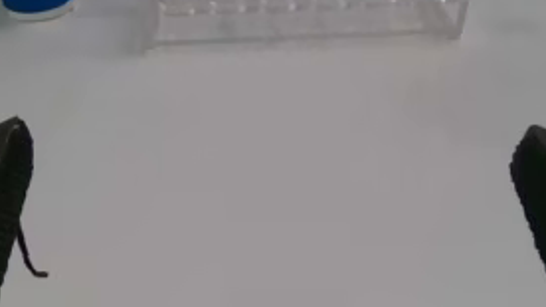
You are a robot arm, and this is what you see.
The camera depth at the spot at (103, 204) is 34.9 centimetres.
The camera depth at the spot at (382, 42) is 48.5 centimetres.
The camera depth at the spot at (313, 12) is 47.9 centimetres.
The camera depth at the spot at (473, 230) is 34.1 centimetres.
The camera depth at the spot at (481, 248) is 33.1 centimetres.
The camera depth at the spot at (159, 111) is 41.6 centimetres.
The distance separating the spot at (103, 204) and the spot at (473, 230) is roughly 19.8 centimetres.
The distance separating the spot at (313, 12) and the spot at (481, 248) is roughly 22.4 centimetres.
